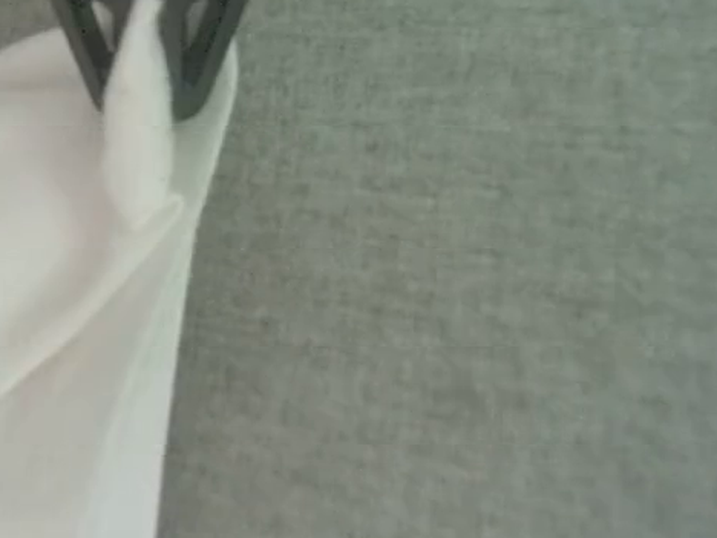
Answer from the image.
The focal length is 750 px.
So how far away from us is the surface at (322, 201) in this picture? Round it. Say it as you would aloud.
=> ten centimetres
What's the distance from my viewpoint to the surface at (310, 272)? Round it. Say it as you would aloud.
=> ten centimetres
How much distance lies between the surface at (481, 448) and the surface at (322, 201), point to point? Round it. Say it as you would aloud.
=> three centimetres
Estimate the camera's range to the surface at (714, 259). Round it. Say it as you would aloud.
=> ten centimetres
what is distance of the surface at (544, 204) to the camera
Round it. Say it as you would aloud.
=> ten centimetres
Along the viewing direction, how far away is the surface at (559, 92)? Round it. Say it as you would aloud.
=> ten centimetres
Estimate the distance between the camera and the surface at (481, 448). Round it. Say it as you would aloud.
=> ten centimetres
